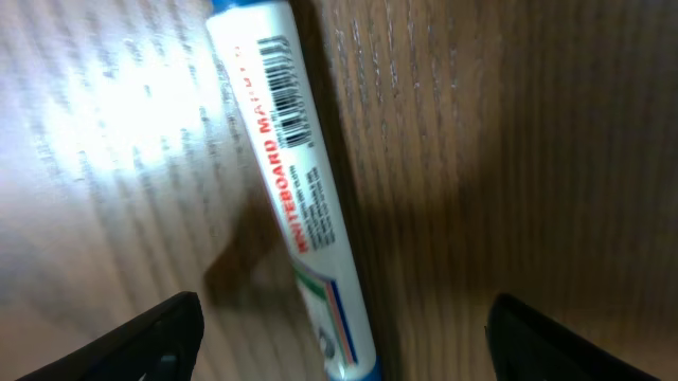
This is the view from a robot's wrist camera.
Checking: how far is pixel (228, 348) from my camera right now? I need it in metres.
around 0.111 m
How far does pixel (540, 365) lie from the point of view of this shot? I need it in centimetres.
around 7.1 cm
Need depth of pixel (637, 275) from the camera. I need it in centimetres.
around 9.8 cm
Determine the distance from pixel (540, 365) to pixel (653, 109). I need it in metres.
around 0.065 m
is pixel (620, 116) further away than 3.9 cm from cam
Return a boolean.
true
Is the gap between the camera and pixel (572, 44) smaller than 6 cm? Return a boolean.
false
